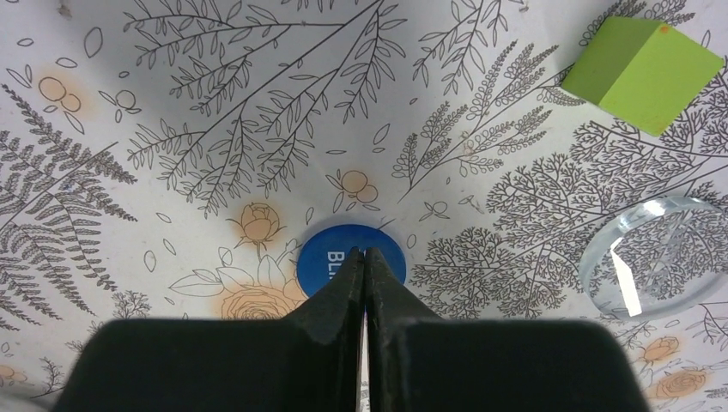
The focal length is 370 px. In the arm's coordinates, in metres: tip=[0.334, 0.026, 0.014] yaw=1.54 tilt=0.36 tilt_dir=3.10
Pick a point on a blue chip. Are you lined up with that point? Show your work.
Blue chip: pixel (319, 262)
Spot straight below the gripper: (365, 241)
Gap right in the picture ≈ -0.021 m
Gap up in the picture ≈ -0.010 m
Picture right, in the arm's axes = (cos(yaw), sin(yaw)) = (cos(1.54), sin(1.54)) = (0.031, 1.000)
Picture up, in the arm's axes = (-sin(yaw), cos(yaw)) = (-1.000, 0.031)
Move = gap right * picture right + gap up * picture up = -0.021 * (0.031, 1.000) + (-0.010) * (-1.000, 0.031) = (0.009, -0.021) m
Goal = tip + move = (0.334, 0.026) + (0.009, -0.021) = (0.343, 0.005) m
Distance to move = sqrt(0.009^2 + (-0.021)^2) = 0.023 m
Lined up (within 0.02 m)? 0.023 >= 0.02, so no
